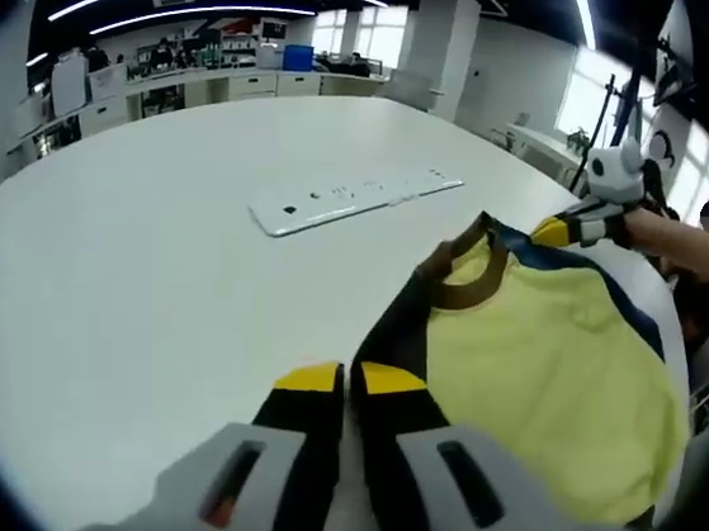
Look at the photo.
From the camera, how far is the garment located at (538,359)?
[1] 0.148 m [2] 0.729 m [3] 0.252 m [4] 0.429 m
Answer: 1
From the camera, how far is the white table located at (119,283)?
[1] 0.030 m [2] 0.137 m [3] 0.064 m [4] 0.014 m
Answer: 2
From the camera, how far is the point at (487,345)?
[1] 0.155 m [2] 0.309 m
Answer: 1
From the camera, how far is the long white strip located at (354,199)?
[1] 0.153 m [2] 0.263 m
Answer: 2
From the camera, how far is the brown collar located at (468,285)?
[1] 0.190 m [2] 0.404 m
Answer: 1
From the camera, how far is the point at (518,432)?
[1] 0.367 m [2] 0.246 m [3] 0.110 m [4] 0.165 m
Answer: 3
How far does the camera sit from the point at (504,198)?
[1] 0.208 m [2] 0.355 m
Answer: 2
